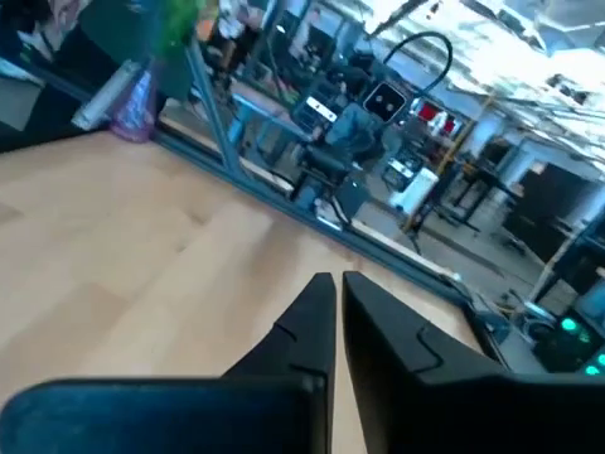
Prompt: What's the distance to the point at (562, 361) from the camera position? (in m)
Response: 3.200 m

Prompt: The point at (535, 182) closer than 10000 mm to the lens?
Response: Yes

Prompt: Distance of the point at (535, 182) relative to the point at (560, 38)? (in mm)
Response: 1534 mm

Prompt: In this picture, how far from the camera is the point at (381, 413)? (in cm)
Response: 7.5 cm

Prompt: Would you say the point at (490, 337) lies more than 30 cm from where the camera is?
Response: Yes

